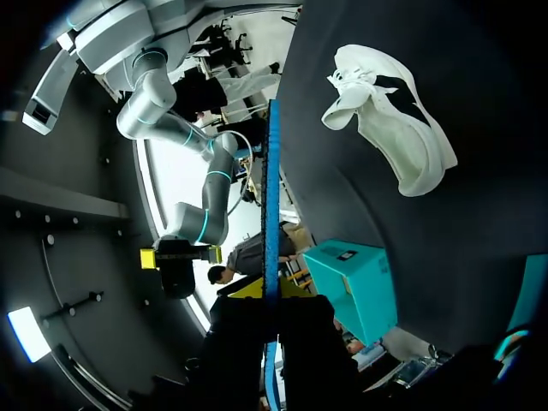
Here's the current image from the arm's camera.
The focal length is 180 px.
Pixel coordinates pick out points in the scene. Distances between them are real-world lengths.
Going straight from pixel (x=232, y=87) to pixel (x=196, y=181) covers 2.08 m.
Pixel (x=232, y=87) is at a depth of 1.52 m.
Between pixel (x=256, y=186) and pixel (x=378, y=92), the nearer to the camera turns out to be pixel (x=378, y=92).
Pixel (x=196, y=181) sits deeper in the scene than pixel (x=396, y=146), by 2.97 m.
